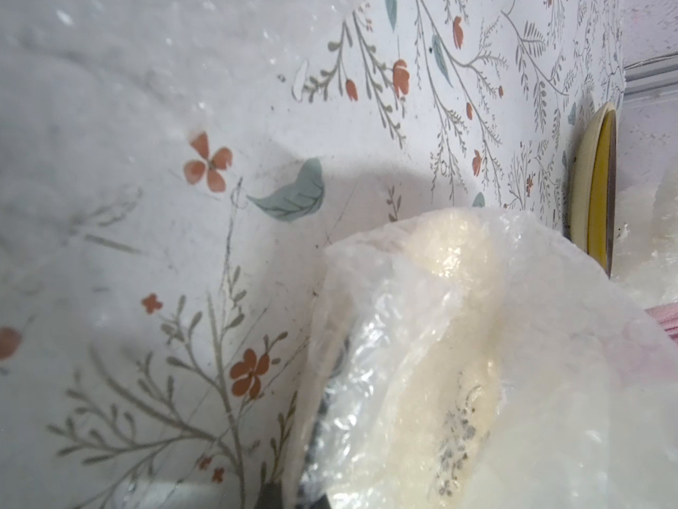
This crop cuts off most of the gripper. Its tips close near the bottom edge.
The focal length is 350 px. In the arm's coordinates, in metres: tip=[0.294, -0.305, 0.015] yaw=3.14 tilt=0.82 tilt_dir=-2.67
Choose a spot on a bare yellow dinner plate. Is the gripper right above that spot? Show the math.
Bare yellow dinner plate: pixel (600, 195)
Spot straight below the gripper: (277, 486)
Offset right in the image ≈ 0.379 m
Offset up in the image ≈ 0.110 m
Image right, in the arm's axes = (cos(yaw), sin(yaw)) = (cos(3.14), sin(3.14)) = (-1.000, 0.002)
Image up, in the arm's axes = (-sin(yaw), cos(yaw)) = (-0.002, -1.000)
Move = offset right · image right + offset up · image up = 0.379 · (-1.000, 0.002) + 0.110 · (-0.002, -1.000) = (-0.379, -0.109) m
Goal = tip + move = (0.294, -0.305) + (-0.379, -0.109) = (-0.085, -0.414) m
Length of the move = √((-0.379)² + (-0.109)²) = 0.394 m
Lined up (within 0.02 m)? 0.394 ≥ 0.02, so no
